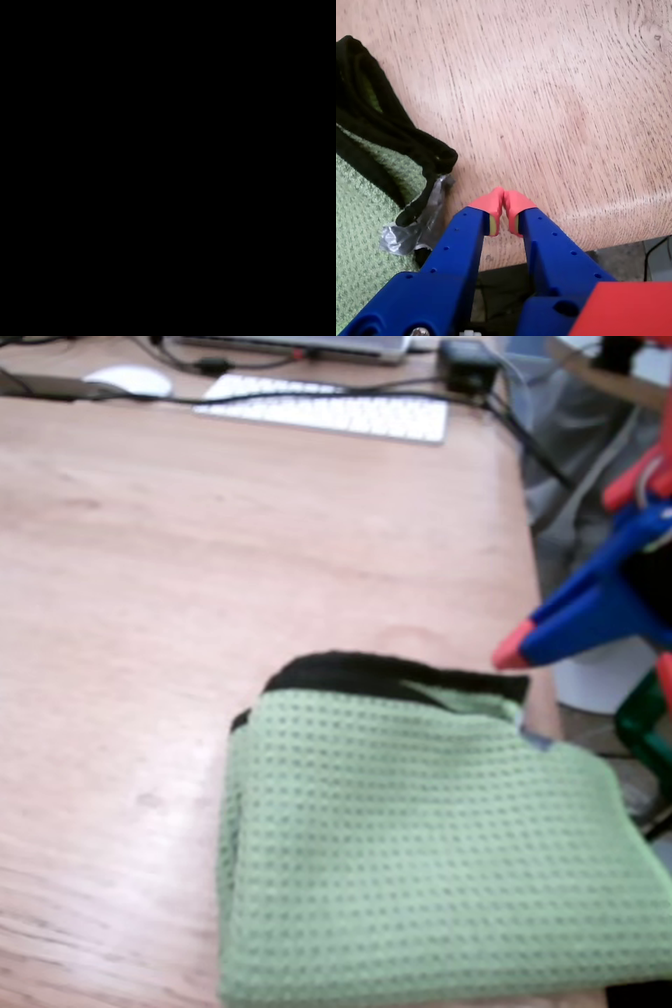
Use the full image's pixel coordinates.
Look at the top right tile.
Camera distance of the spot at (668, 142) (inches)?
approx. 8.5 inches
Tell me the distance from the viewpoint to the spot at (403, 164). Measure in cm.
approx. 21.7 centimeters
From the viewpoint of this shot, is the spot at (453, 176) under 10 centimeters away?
no
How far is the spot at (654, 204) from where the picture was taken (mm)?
approx. 211 millimeters
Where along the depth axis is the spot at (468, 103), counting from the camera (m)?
approx. 0.244 meters
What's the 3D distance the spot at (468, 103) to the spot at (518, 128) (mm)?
approx. 32 millimeters
